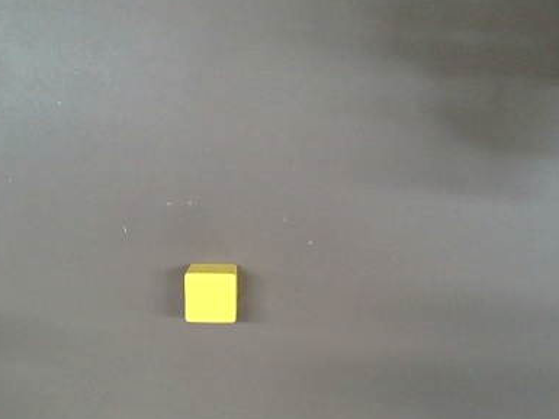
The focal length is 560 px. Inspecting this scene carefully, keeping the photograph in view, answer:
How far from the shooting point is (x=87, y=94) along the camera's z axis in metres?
0.56

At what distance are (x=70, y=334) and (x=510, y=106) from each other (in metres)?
0.51

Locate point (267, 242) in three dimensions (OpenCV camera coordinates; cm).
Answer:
(-1.3, 3.5, 58.7)

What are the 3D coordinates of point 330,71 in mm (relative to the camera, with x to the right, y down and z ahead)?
(49, -136, 571)

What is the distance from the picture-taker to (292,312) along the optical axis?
59.6 cm

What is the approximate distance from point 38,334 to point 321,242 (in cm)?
32.1

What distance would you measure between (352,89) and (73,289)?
0.36 m

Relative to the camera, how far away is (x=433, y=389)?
0.61m

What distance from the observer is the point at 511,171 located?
0.59 metres

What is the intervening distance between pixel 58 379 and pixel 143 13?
397mm

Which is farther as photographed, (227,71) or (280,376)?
(280,376)

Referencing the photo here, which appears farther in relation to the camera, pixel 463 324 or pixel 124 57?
pixel 463 324

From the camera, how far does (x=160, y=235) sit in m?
0.58

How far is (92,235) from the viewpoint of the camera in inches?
22.72

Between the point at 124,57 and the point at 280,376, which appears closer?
the point at 124,57

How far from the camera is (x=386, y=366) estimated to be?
1.992ft

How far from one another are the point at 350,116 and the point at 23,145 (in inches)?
13.17

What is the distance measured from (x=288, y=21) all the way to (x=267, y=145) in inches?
4.83

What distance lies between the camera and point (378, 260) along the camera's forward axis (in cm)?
59.4

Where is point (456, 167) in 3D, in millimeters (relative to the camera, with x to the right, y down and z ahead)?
(179, -42, 588)

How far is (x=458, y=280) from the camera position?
0.60 metres
